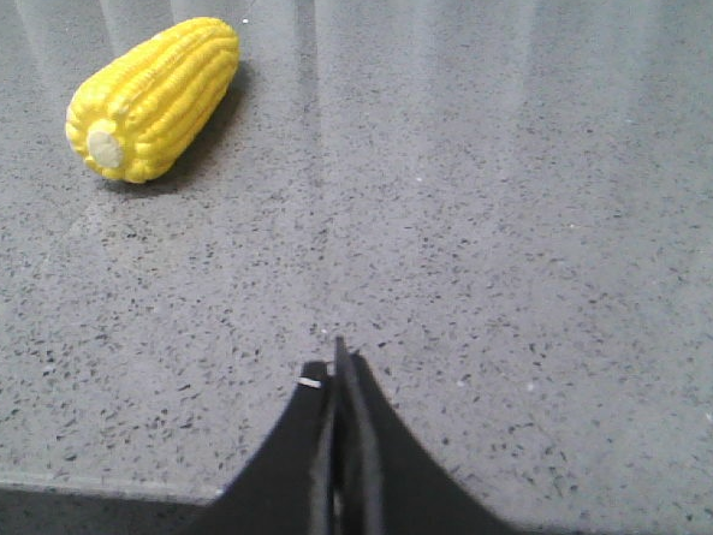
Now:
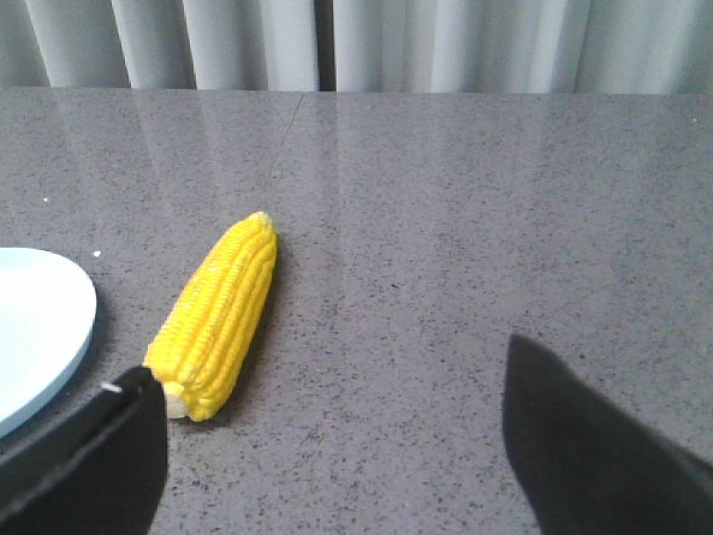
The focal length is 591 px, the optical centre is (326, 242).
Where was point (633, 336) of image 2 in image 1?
[647, 115]
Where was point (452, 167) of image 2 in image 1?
[439, 13]
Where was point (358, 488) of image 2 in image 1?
[328, 234]
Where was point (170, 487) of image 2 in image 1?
[99, 239]
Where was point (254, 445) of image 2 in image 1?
[205, 206]
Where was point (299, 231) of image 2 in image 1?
[269, 58]
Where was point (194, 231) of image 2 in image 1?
hidden
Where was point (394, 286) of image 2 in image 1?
[374, 91]
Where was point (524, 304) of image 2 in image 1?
[522, 98]
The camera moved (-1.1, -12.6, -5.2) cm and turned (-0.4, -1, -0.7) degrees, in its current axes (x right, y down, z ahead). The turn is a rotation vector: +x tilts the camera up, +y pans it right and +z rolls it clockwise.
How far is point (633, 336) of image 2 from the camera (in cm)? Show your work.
In image 1: (647, 115)
Lens distortion: small
With the camera's turn undone = (647, 115) rotated by (0.4, 1, 0.7) degrees = (663, 113)
Disparity in y = 113 − 336 = -223 px
Pixels from centre = 113 − 242 = -129 px
Depth = (focal length × move down − pixels from centre × move ahead) ÷ disparity = (591 × (-12.6) − (-129) × (-5.2)) ÷ (-223) = (-7446.6 − 670.8) ÷ (-223) = -8117.4 ÷ (-223) = 36.4 cm
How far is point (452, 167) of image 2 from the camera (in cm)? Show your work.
In image 1: (439, 13)
Lens distortion: small
With the camera's turn undone = (439, 13) rotated by (0.4, 1, 0.7) degrees = (453, 9)
Disparity in y = 9 − 167 = -158 px
Pixels from centre = 9 − 242 = -233 px
Depth = (focal length × move down − pixels from centre × move ahead) ÷ disparity = (591 × (-12.6) − (-233) × (-5.2)) ÷ (-158) = (-7446.6 − 1211.6) ÷ (-158) = -8658.2 ÷ (-158) = 54.8 cm
